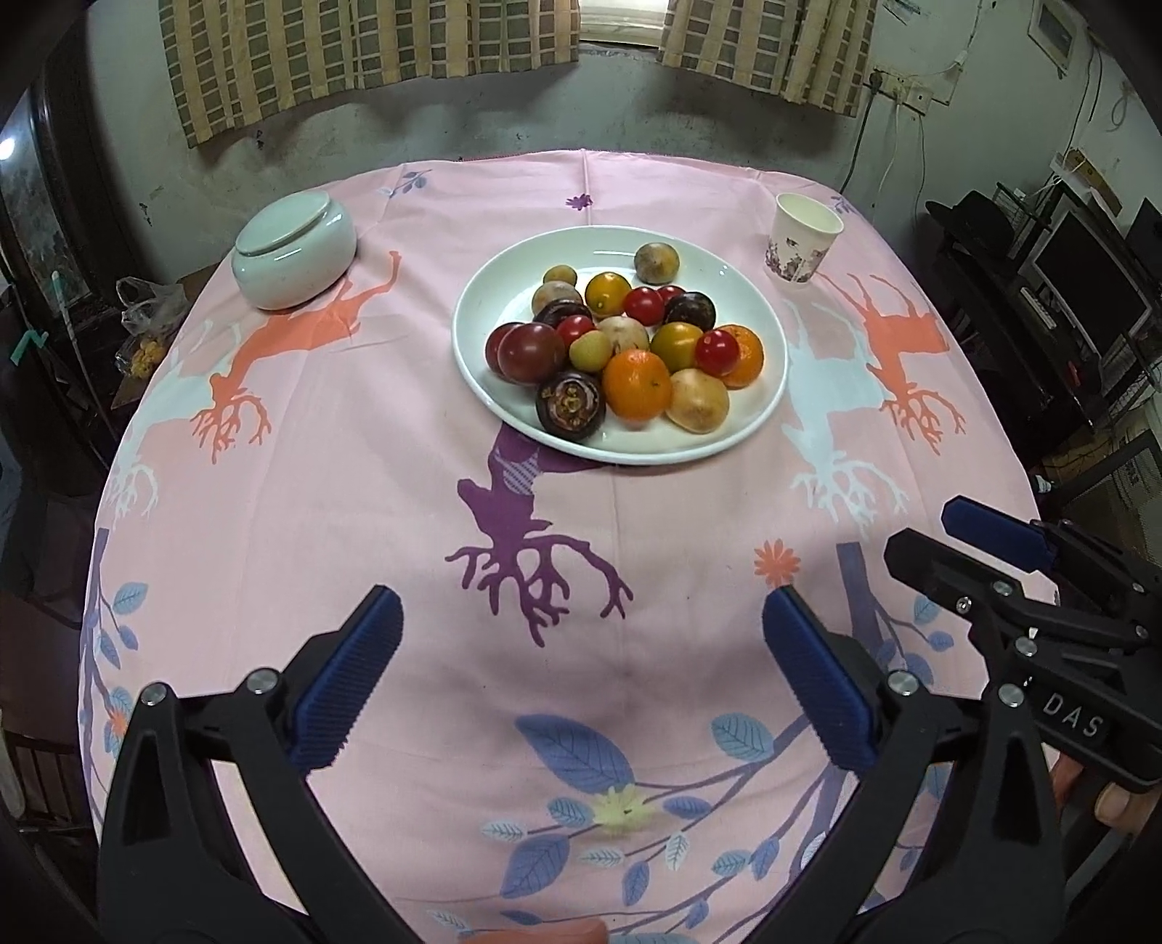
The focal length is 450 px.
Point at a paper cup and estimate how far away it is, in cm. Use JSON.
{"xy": [805, 231], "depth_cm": 33.4}
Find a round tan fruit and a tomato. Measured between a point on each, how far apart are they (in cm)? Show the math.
Round tan fruit: at (699, 404), depth ~ 27.8 cm
Tomato: at (716, 352), depth ~ 27.4 cm
Gap across the image ~ 3.6 cm
Depth gap = 27.8 - 27.4 = 0.4 cm
Total distance = sqrt(gap across the image**2 + depth gap**2) = sqrt(3.6**2 + 0.4**2) = 3.6 cm
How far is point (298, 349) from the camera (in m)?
0.329
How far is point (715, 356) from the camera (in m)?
0.275
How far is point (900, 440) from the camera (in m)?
0.312
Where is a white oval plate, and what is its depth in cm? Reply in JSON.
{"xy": [498, 296], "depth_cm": 35.0}
